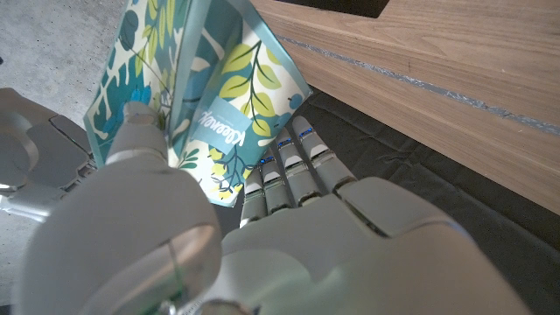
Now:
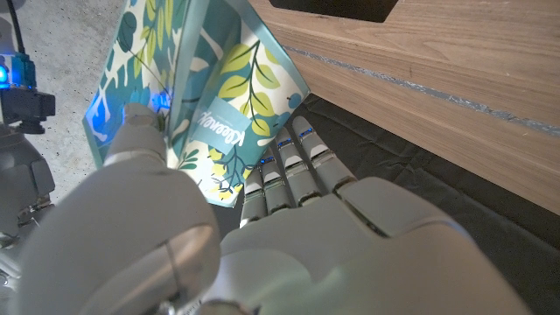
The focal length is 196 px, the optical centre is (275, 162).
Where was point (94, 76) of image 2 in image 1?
[96, 66]
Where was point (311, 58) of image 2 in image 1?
[311, 51]
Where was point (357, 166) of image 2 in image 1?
[356, 160]
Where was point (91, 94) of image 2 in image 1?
[93, 86]
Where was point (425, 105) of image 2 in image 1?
[424, 100]
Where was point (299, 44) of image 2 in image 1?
[300, 36]
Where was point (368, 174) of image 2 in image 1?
[368, 170]
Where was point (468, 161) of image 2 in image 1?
[466, 157]
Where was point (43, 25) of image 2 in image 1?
[44, 14]
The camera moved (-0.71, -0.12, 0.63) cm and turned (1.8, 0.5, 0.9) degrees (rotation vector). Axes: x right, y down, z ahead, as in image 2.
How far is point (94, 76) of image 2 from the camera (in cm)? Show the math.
Same point in image 1: (96, 66)
Lens distortion: small, but non-square pixels can throw off triangulation
Depth by eye ≈ 67.6 cm
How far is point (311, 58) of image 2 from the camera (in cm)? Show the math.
Same point in image 1: (311, 51)
Lens distortion: small, but non-square pixels can throw off triangulation
Depth by eye ≈ 52.7 cm
